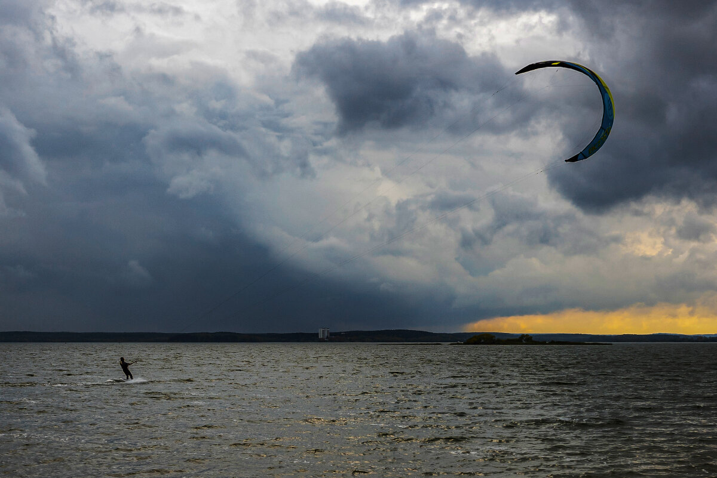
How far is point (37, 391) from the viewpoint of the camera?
5019 centimetres

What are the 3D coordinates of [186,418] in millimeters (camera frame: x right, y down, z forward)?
(-10038, 10474, 32688)

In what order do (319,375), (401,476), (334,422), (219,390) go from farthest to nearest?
(319,375) → (219,390) → (334,422) → (401,476)

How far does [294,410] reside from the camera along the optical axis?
36000mm

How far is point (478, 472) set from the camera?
19.8 meters

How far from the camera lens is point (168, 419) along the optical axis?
1264 inches

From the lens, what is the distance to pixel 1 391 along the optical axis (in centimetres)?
5097

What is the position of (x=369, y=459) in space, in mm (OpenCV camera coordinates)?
(431, 8603, 21828)

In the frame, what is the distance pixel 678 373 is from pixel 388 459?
7038 cm

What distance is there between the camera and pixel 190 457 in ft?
72.9

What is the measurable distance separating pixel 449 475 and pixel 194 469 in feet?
29.9

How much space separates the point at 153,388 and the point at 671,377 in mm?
60258

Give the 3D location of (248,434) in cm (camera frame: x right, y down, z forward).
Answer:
(-534, 952, 2727)

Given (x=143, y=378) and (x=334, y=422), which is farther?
(x=143, y=378)

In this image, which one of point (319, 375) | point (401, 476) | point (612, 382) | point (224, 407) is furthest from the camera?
point (319, 375)

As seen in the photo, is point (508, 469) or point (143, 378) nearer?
point (508, 469)

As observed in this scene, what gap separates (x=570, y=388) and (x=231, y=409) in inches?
1322

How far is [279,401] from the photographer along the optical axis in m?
41.2

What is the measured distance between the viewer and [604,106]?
1777 inches

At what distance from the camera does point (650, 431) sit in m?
28.6

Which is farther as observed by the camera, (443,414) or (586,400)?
(586,400)

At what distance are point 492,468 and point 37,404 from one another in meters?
34.1

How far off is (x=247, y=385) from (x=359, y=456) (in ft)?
116
